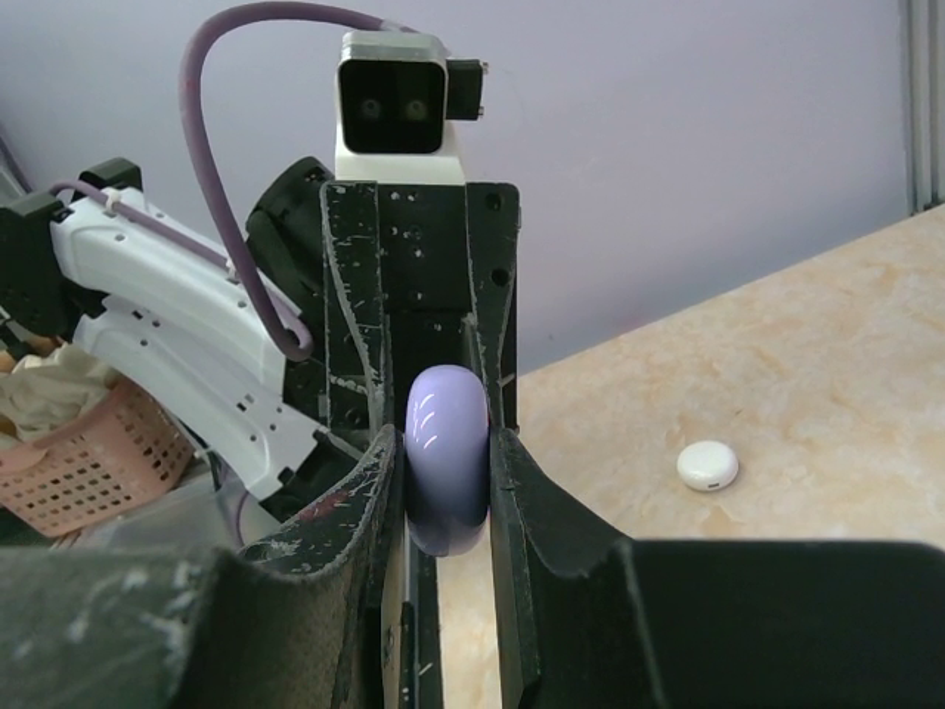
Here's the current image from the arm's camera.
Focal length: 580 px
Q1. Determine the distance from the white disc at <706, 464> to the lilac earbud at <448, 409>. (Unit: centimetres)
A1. Roughly 41.3 centimetres.

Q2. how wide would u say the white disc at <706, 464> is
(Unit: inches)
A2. Roughly 1.9 inches.

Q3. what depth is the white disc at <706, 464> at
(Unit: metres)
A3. Roughly 0.485 metres.

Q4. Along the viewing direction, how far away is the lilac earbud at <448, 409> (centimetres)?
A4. Roughly 13.4 centimetres.

